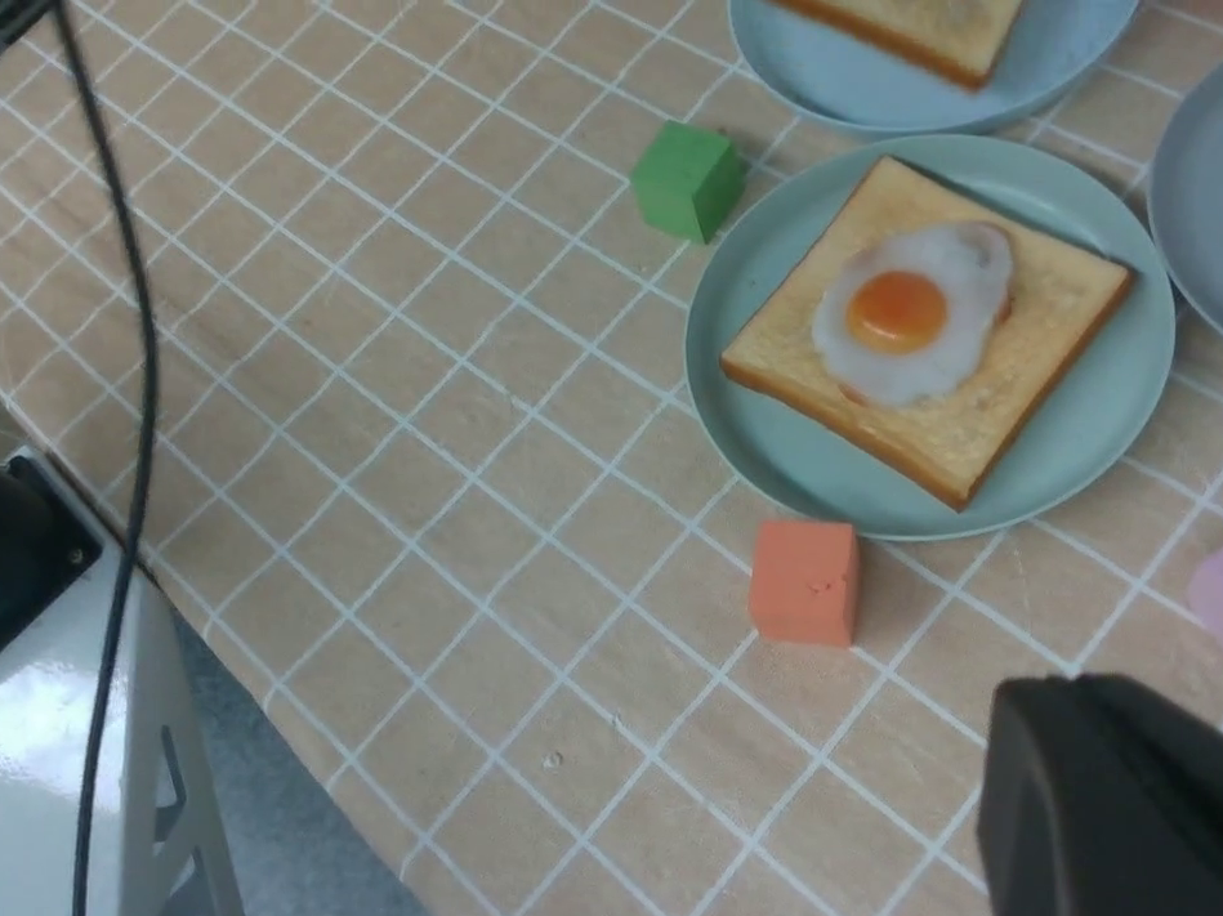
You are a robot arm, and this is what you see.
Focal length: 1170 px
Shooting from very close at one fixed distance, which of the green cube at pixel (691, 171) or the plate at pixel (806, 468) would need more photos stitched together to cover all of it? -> the plate
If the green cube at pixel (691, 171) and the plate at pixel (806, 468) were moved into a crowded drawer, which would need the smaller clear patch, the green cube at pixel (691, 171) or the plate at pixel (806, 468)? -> the green cube
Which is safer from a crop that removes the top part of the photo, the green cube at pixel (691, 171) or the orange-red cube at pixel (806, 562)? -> the orange-red cube
